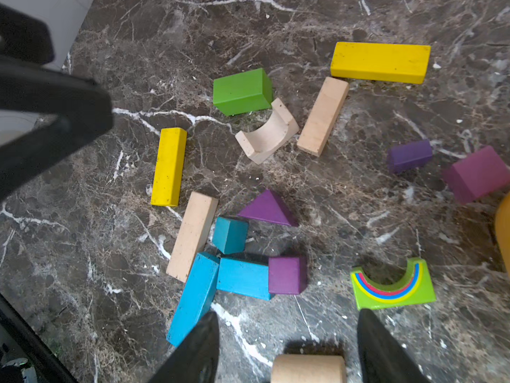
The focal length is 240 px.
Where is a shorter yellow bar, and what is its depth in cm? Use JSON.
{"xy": [168, 166], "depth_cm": 28.9}
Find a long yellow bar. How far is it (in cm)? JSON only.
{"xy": [380, 62], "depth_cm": 23.5}
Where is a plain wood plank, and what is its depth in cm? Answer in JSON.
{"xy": [191, 237], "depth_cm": 26.3}
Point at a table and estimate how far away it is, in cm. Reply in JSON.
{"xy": [501, 30], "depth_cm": 22.3}
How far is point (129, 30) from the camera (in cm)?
37.9
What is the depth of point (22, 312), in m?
0.341
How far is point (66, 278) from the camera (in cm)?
32.7
